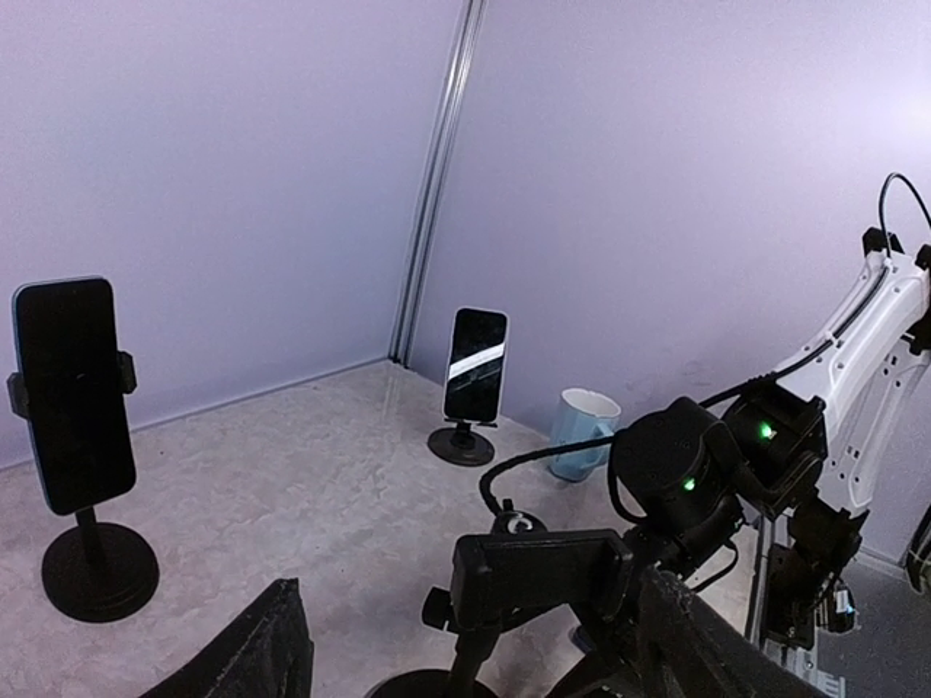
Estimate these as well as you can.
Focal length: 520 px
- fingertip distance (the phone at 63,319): 28.8cm.
